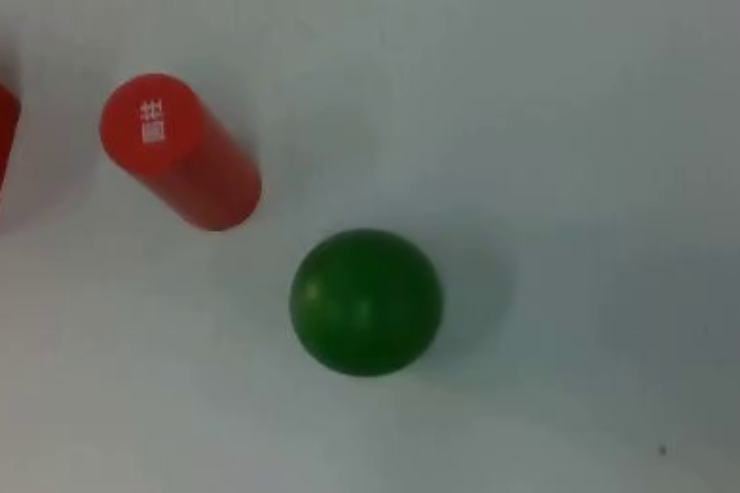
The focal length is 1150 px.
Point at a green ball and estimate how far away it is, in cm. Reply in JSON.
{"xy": [367, 300], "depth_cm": 31.9}
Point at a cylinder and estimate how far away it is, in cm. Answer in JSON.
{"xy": [181, 152], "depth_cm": 31.2}
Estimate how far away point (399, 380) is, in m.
0.352
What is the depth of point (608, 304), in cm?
35.0
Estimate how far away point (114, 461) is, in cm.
35.6
